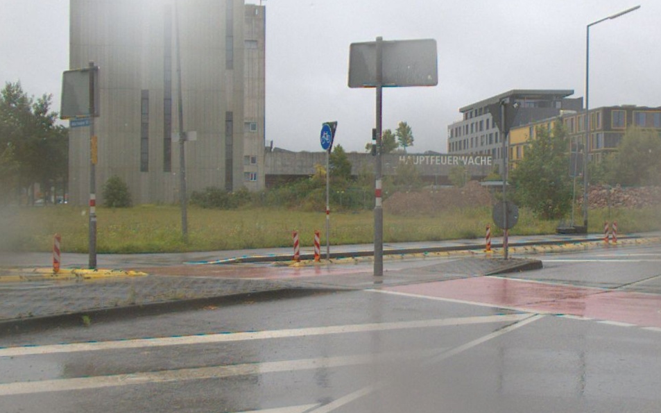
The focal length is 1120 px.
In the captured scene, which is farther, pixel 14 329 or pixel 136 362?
pixel 14 329

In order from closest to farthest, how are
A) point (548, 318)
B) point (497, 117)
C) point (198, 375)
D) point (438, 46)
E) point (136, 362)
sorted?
point (198, 375)
point (136, 362)
point (548, 318)
point (438, 46)
point (497, 117)

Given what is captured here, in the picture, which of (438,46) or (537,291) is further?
(438,46)

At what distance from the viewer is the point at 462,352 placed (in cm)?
1162

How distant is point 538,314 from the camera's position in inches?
605

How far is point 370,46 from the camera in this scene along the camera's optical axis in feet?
68.4

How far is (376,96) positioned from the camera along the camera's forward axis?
20.6 m

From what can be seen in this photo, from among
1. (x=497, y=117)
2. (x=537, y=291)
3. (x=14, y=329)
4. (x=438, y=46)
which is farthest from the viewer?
(x=497, y=117)

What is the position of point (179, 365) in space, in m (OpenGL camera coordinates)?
(-1.41, -1.42, -10.67)

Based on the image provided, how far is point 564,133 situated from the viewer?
58083mm

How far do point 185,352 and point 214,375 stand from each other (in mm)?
1672

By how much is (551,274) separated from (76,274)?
379 inches

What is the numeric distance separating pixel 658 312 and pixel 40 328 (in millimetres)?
8356

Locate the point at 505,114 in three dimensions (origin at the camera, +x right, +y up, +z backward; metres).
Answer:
(3.76, 1.90, -23.87)

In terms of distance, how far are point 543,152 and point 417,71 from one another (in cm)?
3956

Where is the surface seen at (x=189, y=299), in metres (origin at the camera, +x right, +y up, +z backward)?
(-1.87, -1.17, -15.10)

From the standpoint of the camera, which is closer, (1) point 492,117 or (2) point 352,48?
(2) point 352,48

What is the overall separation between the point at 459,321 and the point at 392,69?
24.5ft

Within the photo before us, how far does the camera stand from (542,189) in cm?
5747

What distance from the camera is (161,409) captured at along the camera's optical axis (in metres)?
8.41

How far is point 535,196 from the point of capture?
57.5 meters

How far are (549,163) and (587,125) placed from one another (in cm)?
1219

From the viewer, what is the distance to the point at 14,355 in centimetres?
1122
